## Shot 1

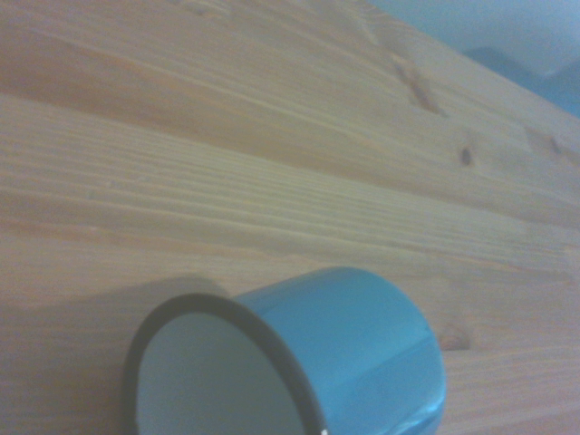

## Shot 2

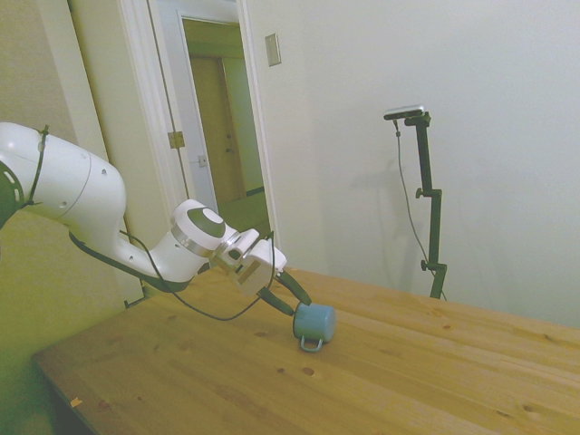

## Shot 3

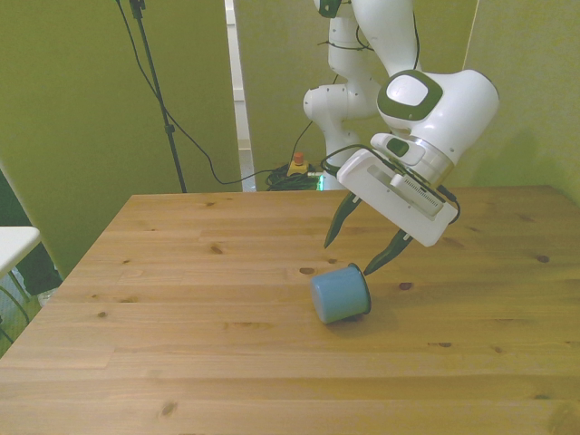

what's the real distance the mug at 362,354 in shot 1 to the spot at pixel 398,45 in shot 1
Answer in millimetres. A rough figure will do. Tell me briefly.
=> roughly 334 millimetres
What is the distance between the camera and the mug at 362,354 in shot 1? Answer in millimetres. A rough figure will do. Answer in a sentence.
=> I'd estimate 163 millimetres.
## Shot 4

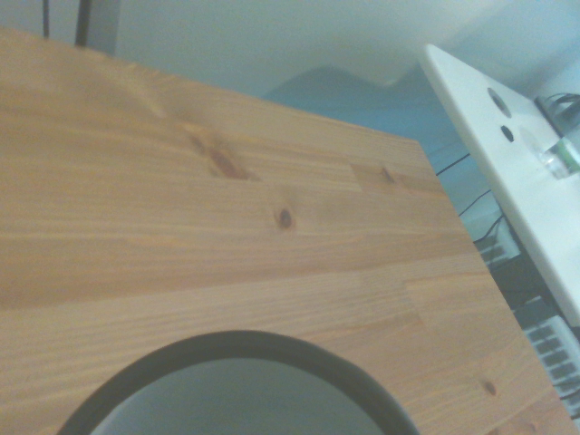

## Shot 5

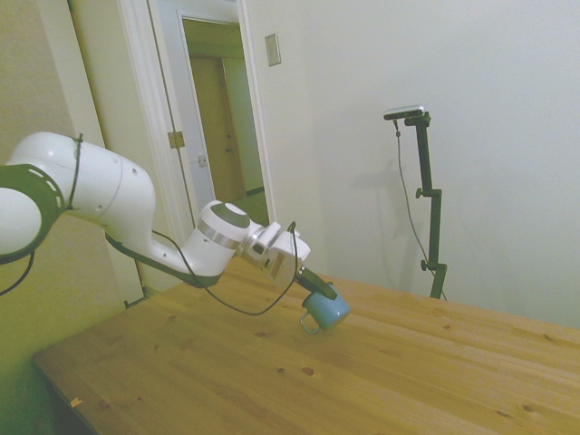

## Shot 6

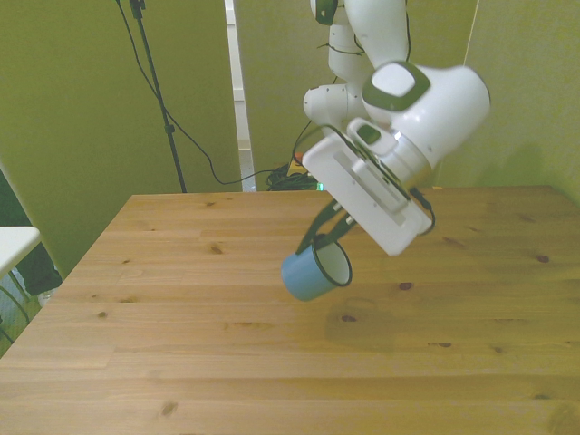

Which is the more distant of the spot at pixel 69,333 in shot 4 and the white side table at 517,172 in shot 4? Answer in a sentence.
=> That's the white side table at 517,172 in shot 4.
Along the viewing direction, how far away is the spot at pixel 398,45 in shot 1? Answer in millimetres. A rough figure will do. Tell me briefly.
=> Close to 437 millimetres.
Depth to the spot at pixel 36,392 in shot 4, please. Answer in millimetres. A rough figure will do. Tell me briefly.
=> About 229 millimetres.
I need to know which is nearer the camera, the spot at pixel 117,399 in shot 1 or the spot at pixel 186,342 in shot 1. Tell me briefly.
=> Closer: the spot at pixel 186,342 in shot 1
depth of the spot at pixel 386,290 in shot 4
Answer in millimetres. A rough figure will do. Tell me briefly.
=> Estimated at 446 millimetres.
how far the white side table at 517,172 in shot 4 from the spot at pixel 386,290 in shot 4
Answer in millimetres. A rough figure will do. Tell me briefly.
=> Best guess: 573 millimetres.
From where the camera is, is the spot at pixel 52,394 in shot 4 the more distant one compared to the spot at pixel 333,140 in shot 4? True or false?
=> false
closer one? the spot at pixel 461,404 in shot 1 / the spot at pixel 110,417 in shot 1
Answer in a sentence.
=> That would be the spot at pixel 110,417 in shot 1.
